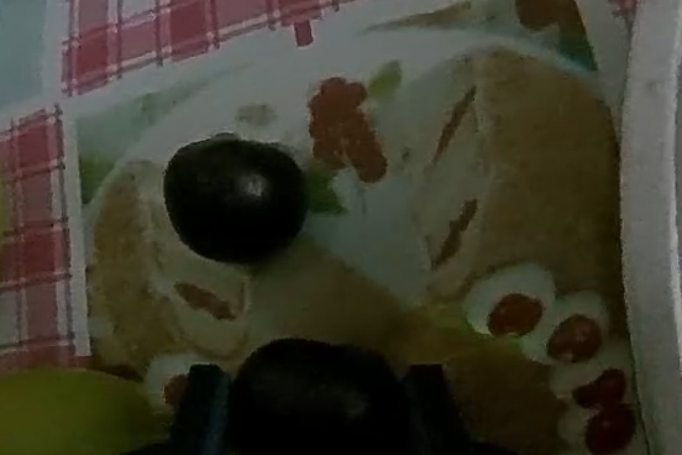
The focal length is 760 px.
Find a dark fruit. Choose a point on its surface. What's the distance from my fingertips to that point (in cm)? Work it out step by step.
Where the fingertips would meet: at (313, 401), depth ≈ 12.9 cm
Dark fruit: at (237, 199), depth ≈ 13.1 cm
Ahead = object depth − fingertip depth = 13.1 − 12.9 = 0.2 cm
Right of the fingertips ≈ -1.3 cm
Down from the fingertips ≈ -3.5 cm
Total distance = √(ahead² + right² + down²) = √(0.2² + (-1.3)² + (-3.5)²) = 3.7 cm
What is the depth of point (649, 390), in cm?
8.8
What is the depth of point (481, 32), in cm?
14.3
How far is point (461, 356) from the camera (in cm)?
13.0
